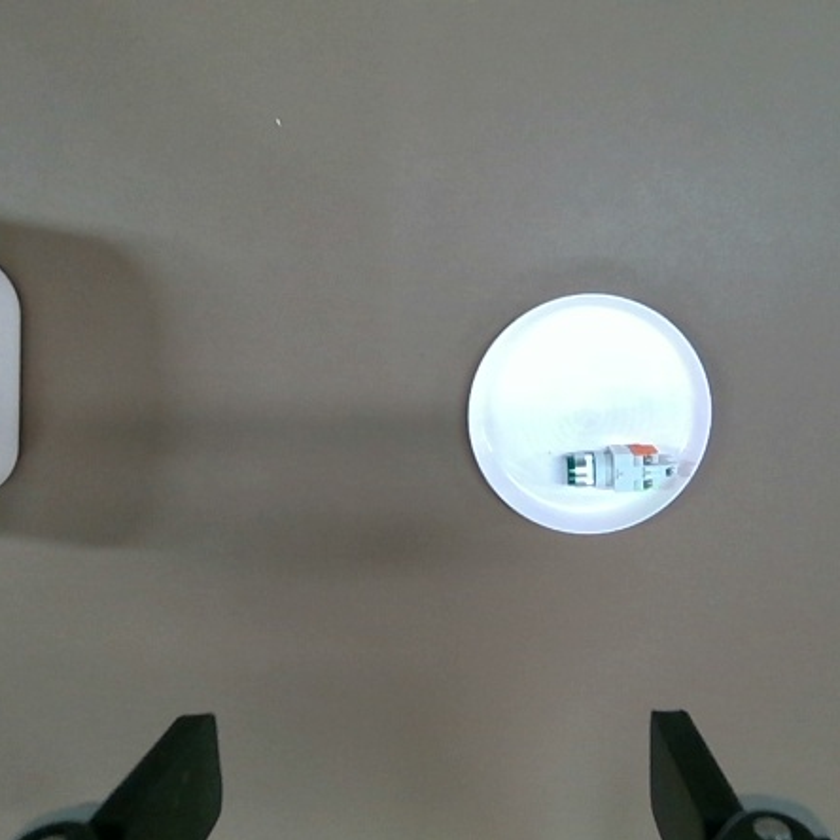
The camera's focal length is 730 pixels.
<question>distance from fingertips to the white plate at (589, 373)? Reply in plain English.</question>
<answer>I estimate 43.3 cm.</answer>
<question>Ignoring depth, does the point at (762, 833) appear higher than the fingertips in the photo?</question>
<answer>No.</answer>
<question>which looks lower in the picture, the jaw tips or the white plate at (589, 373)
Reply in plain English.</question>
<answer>In the picture, the jaw tips appear lower than the white plate at (589, 373).</answer>
